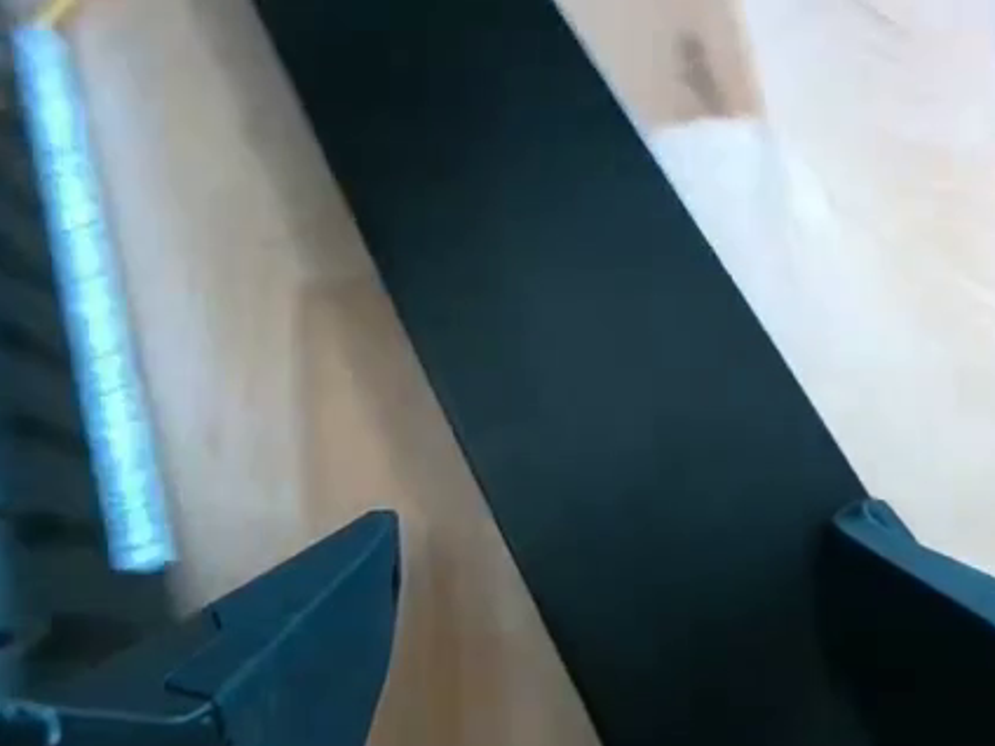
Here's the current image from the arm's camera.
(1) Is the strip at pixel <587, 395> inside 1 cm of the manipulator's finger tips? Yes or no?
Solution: No.
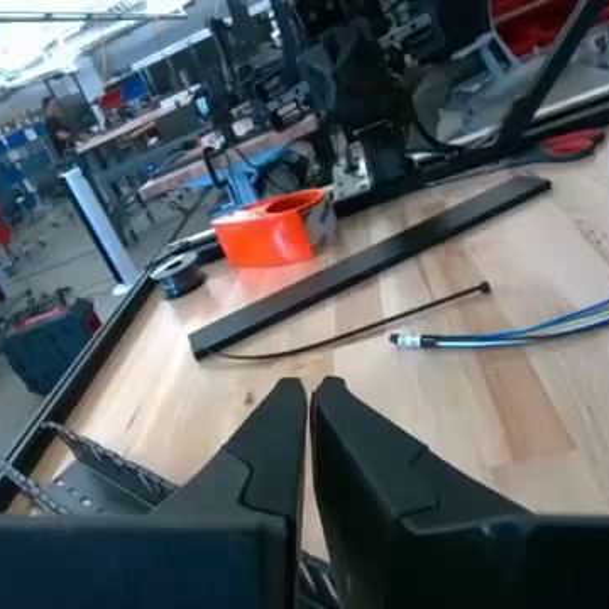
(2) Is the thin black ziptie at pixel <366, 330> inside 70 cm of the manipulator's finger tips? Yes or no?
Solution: Yes.
